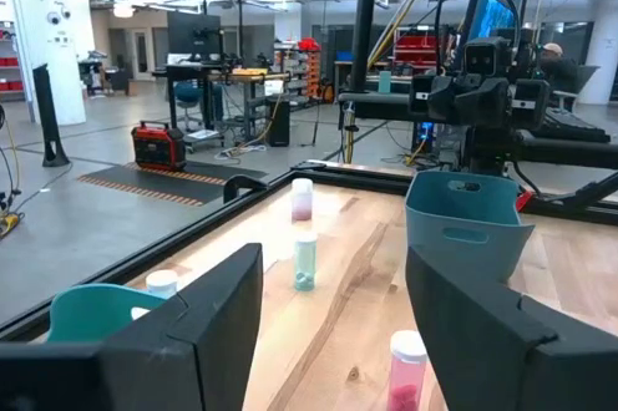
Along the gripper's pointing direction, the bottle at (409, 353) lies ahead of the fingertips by 13.4 cm.
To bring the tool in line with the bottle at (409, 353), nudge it right.
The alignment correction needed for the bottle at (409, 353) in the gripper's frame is 6.7 cm to the right and 15.1 cm down.
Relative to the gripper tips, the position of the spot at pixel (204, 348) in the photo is lower.
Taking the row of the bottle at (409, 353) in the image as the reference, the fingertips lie above it.
